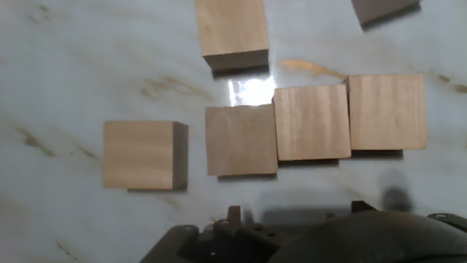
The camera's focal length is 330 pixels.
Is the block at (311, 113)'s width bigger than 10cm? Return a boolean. false
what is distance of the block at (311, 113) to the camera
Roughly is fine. 27cm
